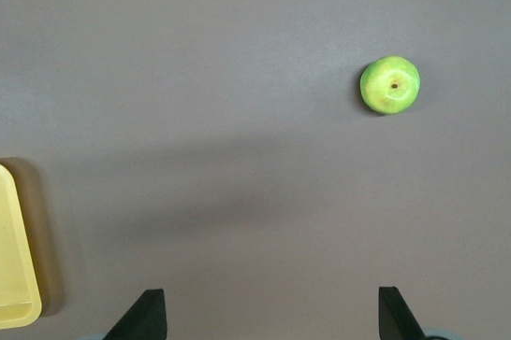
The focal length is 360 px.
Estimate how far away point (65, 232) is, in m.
0.57
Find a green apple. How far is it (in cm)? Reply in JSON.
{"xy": [390, 81], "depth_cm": 49.3}
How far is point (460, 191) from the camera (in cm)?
59.3
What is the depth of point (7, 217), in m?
0.55
